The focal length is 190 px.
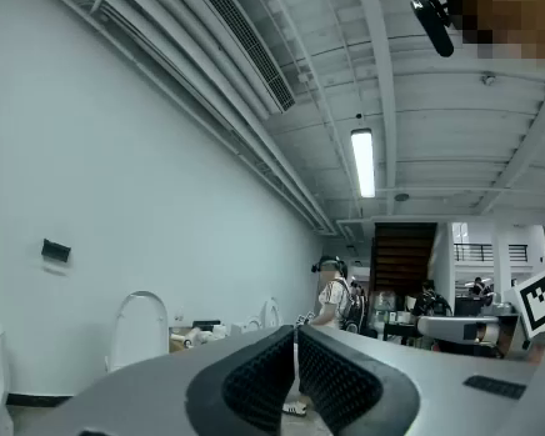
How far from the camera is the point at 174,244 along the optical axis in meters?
1.48

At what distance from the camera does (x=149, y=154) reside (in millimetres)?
1335

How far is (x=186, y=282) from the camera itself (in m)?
1.53

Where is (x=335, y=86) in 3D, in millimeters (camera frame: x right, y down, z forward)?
(536, -1195, 1475)

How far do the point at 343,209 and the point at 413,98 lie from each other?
7.704ft

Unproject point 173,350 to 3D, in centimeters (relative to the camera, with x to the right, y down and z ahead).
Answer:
(-69.3, 87.0, 103.0)

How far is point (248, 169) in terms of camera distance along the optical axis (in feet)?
7.67

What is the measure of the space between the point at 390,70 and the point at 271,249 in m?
2.40

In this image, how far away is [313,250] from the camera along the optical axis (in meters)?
3.98

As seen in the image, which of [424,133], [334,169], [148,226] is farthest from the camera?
[334,169]

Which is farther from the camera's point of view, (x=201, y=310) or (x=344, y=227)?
(x=344, y=227)

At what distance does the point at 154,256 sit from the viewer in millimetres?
1333

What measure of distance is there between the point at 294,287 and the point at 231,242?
168.2 cm

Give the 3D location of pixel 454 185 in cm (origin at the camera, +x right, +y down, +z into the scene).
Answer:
(256.2, -53.3, 199.3)

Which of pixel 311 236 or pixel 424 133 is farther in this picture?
pixel 311 236

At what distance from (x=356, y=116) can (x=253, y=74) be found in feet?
3.46

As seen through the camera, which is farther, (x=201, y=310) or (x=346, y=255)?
(x=346, y=255)

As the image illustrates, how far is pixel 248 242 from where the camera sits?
7.374 ft

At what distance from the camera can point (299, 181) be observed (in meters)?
2.41

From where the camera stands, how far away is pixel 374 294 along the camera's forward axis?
3621mm

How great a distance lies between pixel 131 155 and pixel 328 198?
289.9cm

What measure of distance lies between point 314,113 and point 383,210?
7.616ft

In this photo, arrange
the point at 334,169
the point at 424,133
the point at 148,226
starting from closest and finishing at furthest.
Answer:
the point at 148,226 → the point at 424,133 → the point at 334,169
